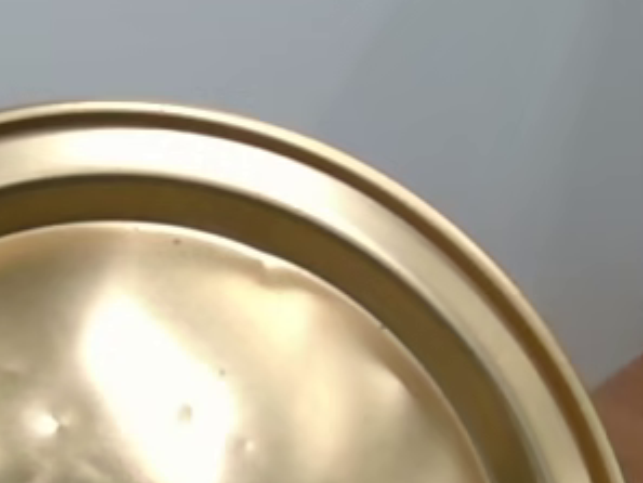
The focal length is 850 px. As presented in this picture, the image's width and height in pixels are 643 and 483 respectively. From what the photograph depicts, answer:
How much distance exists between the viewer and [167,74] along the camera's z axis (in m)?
0.443

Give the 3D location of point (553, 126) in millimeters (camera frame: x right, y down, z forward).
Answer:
(171, -85, 676)

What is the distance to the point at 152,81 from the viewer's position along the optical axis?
1.435ft

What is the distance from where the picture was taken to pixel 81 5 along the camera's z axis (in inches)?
15.89

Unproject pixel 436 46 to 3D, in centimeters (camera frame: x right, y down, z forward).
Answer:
(7.1, -12.4, 57.1)

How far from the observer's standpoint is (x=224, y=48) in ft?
1.519

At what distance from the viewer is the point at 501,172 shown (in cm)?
65.1

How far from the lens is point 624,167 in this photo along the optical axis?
758 mm

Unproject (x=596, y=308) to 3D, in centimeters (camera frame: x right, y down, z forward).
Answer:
(24.4, 6.3, 79.4)

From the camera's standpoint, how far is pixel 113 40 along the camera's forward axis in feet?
1.374

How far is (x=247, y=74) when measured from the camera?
1.571 ft

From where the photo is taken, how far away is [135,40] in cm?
42.7
